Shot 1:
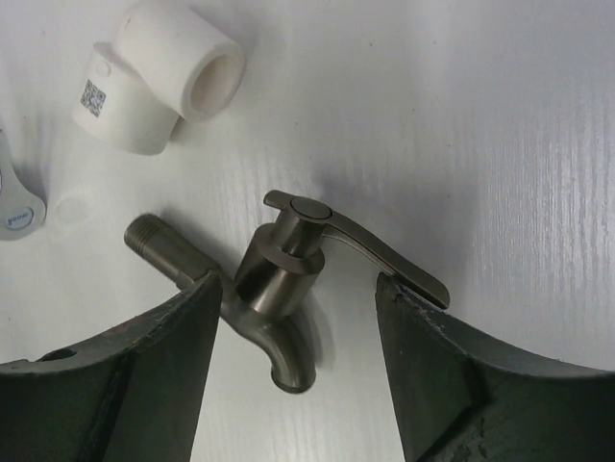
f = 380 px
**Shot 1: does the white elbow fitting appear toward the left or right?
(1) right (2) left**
2

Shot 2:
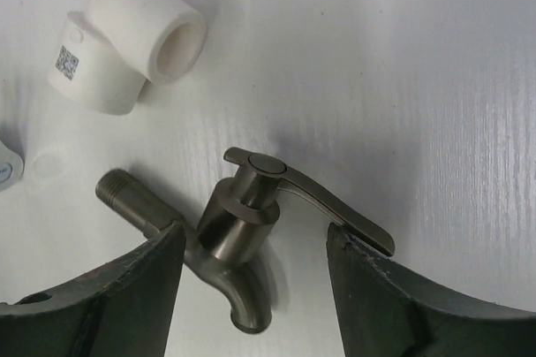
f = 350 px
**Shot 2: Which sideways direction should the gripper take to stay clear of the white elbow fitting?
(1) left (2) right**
2

